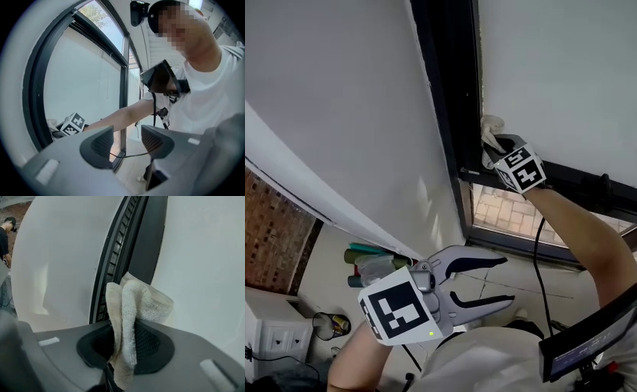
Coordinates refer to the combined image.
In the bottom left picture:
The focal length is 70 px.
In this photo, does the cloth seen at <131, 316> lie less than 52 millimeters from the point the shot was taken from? no
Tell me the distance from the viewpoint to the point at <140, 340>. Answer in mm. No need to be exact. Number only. 90
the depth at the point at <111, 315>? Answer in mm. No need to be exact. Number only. 95
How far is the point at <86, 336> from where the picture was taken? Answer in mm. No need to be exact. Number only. 60
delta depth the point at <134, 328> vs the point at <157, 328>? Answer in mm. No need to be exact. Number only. 27
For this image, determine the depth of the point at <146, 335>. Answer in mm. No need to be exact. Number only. 78
